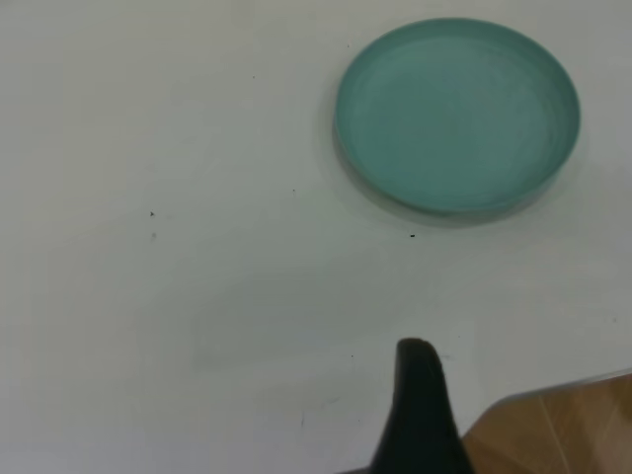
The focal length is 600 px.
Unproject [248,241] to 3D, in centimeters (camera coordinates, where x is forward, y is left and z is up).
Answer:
(47.5, 5.9, 0.2)

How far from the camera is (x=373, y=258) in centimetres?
46.3

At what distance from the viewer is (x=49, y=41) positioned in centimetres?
58.0

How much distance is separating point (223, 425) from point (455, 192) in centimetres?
24.8

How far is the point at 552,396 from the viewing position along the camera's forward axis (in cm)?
41.4

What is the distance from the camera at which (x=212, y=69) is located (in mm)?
554

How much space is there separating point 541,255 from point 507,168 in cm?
7.7

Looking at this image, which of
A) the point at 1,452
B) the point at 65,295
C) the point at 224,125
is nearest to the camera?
the point at 1,452

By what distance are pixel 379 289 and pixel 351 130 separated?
0.143 m

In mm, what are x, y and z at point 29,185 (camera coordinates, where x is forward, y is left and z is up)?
(509, 245, 49)

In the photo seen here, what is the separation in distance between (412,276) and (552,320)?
0.338 feet

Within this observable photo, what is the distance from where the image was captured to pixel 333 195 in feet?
1.606

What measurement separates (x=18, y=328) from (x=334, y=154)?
278 millimetres

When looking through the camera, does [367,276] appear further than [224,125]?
No

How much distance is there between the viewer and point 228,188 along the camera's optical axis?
19.60 inches

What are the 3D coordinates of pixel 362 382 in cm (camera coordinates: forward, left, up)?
(42.2, -2.8, -9.7)

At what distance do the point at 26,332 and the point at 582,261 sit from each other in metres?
0.415

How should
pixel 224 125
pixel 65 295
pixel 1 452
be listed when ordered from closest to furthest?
1. pixel 1 452
2. pixel 65 295
3. pixel 224 125

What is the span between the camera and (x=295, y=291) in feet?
1.492

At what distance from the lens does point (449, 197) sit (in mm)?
477

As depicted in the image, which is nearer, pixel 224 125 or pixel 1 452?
pixel 1 452

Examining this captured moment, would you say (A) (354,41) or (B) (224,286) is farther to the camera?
(A) (354,41)

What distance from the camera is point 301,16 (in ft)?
1.897
